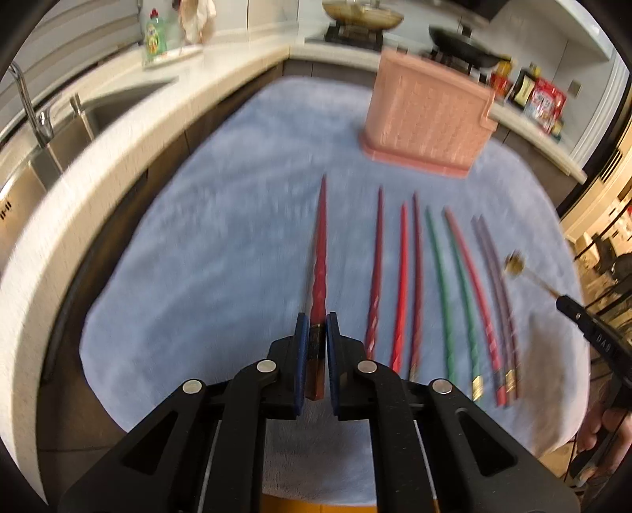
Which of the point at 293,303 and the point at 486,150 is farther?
the point at 486,150

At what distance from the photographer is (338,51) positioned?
0.53m

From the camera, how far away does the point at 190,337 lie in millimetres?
166

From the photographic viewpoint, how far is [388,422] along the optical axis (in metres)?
0.05

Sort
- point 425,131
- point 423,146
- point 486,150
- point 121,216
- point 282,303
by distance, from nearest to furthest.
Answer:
1. point 282,303
2. point 121,216
3. point 425,131
4. point 423,146
5. point 486,150

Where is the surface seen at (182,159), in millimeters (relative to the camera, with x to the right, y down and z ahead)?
(-216, -156, 327)

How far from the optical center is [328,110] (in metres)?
0.37

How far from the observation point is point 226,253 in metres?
0.21

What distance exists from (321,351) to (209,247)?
147 millimetres

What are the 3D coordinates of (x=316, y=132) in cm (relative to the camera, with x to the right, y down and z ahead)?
(-0.1, -18.2, 32.6)

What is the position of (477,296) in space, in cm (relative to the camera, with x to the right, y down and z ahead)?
(17.2, 4.3, 21.6)

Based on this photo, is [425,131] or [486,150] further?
[486,150]

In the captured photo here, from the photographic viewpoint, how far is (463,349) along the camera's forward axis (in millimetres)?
186

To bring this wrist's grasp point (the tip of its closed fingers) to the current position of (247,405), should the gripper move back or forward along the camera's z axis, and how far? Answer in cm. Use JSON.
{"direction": "back", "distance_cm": 7.8}

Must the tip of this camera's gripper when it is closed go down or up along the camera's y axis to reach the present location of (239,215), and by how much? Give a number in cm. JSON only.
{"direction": "up", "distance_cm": 7.5}

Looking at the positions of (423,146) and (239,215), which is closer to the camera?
(239,215)

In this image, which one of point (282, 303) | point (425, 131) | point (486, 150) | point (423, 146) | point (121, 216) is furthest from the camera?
point (486, 150)

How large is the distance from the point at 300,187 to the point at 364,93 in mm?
369

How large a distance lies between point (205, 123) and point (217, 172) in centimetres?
17.9

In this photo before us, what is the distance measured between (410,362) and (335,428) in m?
0.08

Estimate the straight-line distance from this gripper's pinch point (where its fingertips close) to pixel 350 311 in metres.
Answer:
0.07

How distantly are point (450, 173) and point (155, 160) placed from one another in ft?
1.40

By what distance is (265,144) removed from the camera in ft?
0.97

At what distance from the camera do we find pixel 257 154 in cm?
28.3

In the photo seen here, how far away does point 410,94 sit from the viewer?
0.22 m

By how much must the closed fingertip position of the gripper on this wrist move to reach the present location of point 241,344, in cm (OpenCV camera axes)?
(-5.7, 3.3, 4.0)

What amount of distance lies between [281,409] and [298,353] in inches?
1.00
